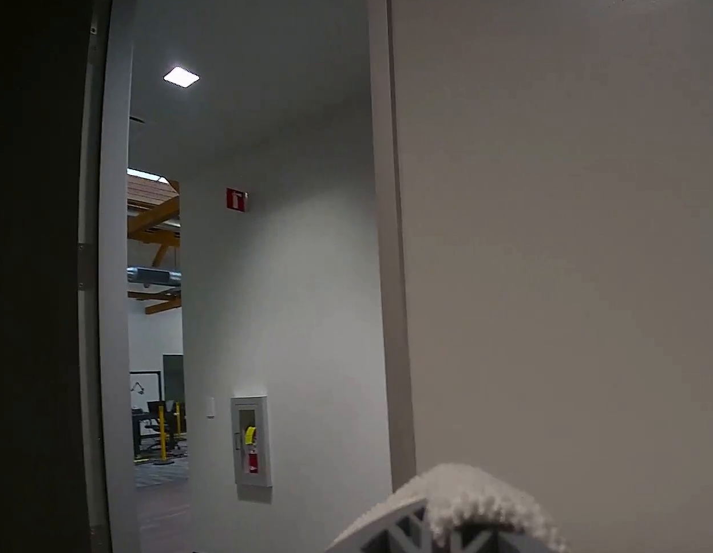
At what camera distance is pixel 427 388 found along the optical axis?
646 mm

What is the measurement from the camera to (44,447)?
1.15 meters

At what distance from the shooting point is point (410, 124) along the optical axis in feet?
2.32

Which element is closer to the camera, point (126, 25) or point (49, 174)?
point (49, 174)

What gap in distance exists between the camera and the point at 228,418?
135.21 inches

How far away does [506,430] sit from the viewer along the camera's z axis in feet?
1.88

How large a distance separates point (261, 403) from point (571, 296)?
9.530 feet

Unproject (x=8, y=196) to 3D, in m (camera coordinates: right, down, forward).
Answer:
(-0.735, -0.179, 1.196)

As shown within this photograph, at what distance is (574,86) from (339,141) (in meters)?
2.55

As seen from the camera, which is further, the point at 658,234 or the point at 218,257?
the point at 218,257

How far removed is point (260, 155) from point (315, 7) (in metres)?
1.24

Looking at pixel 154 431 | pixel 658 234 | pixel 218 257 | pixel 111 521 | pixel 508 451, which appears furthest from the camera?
pixel 154 431

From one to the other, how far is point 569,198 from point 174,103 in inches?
114.43

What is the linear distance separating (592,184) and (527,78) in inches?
5.83

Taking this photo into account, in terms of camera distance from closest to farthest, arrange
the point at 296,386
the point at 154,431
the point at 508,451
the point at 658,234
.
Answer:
the point at 658,234 → the point at 508,451 → the point at 296,386 → the point at 154,431

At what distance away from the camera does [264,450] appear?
318.6 centimetres

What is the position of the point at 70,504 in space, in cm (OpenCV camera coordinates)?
(-63.3, 47.9, 116.8)

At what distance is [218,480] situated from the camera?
3.46m

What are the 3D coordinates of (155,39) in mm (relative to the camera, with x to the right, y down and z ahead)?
(-884, -1039, 2527)

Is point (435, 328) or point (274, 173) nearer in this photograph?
point (435, 328)

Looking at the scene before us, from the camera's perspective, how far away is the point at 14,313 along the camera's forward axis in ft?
3.82

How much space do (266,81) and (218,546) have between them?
2759 millimetres

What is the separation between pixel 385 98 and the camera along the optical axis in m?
0.74
